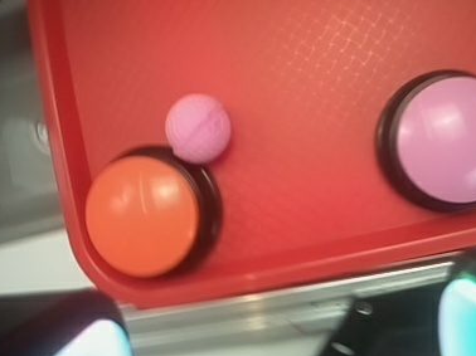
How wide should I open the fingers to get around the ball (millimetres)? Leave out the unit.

37

